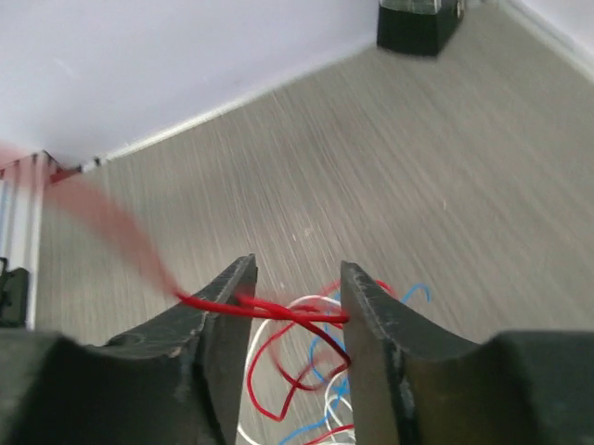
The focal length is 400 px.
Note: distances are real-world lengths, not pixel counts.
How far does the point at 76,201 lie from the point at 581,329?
1.963ft

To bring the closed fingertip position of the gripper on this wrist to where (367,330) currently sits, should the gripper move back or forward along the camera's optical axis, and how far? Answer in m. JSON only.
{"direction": "back", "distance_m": 0.064}

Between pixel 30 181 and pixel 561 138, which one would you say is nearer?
pixel 561 138

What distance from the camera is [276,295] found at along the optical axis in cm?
41.1

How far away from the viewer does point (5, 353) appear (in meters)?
0.034

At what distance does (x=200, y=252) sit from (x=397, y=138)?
0.879ft

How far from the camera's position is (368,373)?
83mm

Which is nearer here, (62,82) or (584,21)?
(584,21)

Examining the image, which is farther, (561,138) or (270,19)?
(270,19)

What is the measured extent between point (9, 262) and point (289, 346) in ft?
1.308

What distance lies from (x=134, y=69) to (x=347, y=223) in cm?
38.7

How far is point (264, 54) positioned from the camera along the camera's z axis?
2.021 ft

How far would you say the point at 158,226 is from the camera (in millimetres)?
498

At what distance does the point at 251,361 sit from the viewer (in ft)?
1.255

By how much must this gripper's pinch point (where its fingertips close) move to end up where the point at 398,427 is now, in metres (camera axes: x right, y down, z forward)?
(0.017, 0.016, -0.086)

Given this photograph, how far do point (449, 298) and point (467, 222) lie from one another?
8.5 cm

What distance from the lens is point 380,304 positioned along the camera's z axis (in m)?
0.099

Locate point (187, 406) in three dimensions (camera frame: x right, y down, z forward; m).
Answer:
(-0.018, 0.030, 0.065)

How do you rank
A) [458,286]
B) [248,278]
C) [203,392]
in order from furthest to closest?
[458,286]
[248,278]
[203,392]

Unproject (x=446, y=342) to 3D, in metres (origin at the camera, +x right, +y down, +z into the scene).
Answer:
(0.028, 0.023, 0.075)

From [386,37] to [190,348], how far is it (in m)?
0.567

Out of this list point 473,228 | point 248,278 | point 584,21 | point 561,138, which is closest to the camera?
point 248,278

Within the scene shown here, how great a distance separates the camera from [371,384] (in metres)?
0.080

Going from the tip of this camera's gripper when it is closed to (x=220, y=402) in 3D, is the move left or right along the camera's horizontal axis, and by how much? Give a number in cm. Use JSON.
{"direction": "left", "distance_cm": 1.7}

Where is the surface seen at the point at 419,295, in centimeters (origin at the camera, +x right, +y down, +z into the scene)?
(11.6, 6.8, 37.5)

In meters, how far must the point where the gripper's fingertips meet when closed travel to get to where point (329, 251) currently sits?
0.275

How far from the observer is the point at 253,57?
0.615 metres
